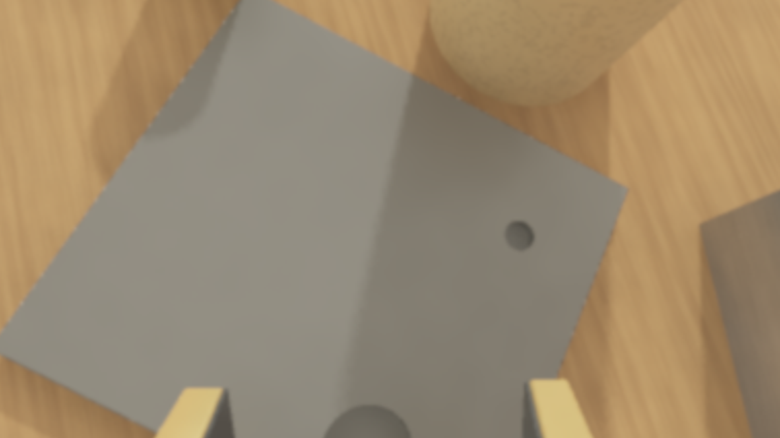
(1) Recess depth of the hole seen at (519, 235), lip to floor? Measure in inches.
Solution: 0.2
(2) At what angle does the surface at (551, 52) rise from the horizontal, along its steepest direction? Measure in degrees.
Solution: 87
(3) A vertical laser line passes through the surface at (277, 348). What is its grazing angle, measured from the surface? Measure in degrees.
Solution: 90
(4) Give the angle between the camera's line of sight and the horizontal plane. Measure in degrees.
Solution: 74
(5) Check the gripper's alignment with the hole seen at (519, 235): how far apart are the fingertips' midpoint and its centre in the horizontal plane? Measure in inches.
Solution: 2.9
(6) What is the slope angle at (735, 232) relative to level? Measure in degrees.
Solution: 90
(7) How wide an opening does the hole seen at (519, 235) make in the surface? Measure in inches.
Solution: 0.4
